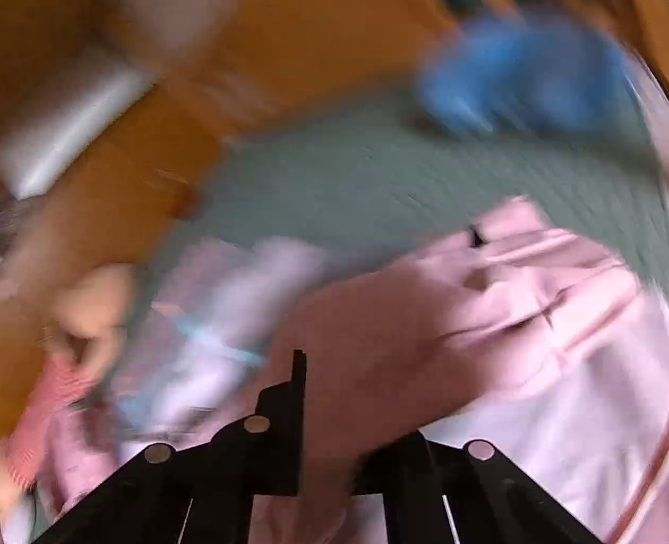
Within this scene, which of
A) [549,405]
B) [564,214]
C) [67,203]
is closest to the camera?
[549,405]

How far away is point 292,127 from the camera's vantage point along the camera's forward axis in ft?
3.12

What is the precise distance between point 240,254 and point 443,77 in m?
0.47

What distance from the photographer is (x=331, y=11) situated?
0.54 metres

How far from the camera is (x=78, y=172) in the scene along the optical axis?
33.68 inches

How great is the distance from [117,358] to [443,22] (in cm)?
107.1

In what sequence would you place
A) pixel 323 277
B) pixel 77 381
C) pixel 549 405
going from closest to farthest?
pixel 549 405 → pixel 323 277 → pixel 77 381

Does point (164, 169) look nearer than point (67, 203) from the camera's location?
No

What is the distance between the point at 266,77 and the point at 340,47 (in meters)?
0.28

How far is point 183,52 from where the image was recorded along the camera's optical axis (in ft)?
2.67

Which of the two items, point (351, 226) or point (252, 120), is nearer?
point (351, 226)

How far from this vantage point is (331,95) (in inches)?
30.14

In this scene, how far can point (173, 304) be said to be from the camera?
66.0 cm

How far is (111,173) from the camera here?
94.5 centimetres

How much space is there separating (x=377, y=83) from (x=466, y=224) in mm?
513

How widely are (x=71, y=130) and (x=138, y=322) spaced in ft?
2.65

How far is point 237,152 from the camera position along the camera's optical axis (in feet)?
4.02

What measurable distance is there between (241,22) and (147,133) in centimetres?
61.2

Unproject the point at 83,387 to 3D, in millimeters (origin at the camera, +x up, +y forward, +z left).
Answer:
(-306, 643, 665)

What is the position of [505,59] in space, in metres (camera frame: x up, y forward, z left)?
(0.272, 0.312, -0.223)

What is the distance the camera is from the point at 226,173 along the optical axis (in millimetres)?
1129

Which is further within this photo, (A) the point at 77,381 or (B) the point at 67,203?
(B) the point at 67,203

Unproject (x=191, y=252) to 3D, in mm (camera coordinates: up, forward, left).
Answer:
(52, 810, 378)
